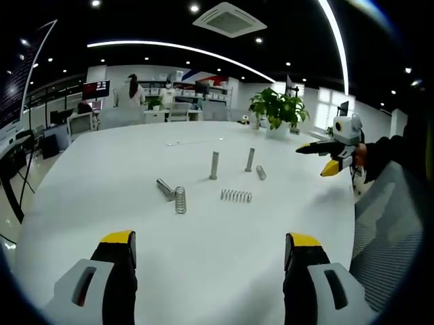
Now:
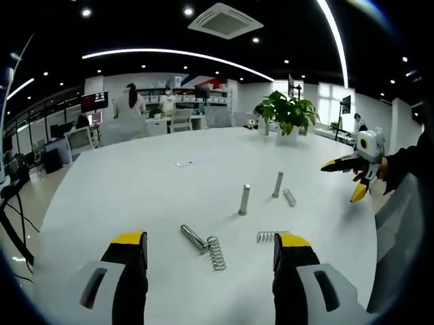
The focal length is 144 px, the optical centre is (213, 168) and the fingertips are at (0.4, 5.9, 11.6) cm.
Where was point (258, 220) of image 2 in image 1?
[226, 184]
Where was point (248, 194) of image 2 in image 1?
[217, 159]
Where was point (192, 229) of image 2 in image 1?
[165, 182]
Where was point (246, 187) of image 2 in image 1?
[215, 151]
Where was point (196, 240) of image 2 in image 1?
[166, 189]
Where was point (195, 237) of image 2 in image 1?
[166, 187]
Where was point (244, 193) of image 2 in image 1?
[213, 158]
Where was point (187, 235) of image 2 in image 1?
[160, 187]
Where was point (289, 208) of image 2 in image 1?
[259, 181]
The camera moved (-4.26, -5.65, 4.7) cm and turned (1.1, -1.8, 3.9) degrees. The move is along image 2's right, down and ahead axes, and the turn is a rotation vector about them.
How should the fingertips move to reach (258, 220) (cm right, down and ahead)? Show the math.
In image 1: (226, 184)
Lens distortion: too large to triangulate
Estimated depth: about 23.5 cm
Right of the camera: about 8.0 cm
Down from the camera: about 9.2 cm
From the fingertips = (right, down, depth) - fingertips = (8.0, 9.2, 23.5) - (0.4, 5.9, 11.6) = (7.6, 3.3, 11.9) cm
Between the fingers? no
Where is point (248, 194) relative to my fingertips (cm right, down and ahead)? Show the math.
In image 1: (217, 159)
Lens distortion: small
Without the rotation = (217, 159) rotated by (-1.1, 1.8, -3.9) degrees = (221, 161)
Disparity in y = 161 - 194 = -33 px
Pixels from centre = 161 - 168 = -7 px
Depth = (focal length * move down - pixels from centre * move ahead) / disparity = (144 * (-5.65) - (-7) * 4.7) / (-33) = (-813.6 - (-32.9)) / (-33) = -780.7 / (-33) = 23.7 cm
Right of the camera: about 5.9 cm
Down from the camera: about 4.5 cm
From the fingertips = (right, down, depth) - fingertips = (5.9, 4.5, 23.7) - (0.4, 5.9, 11.6) = (5.5, -1.4, 12.1) cm
Between the fingers? no
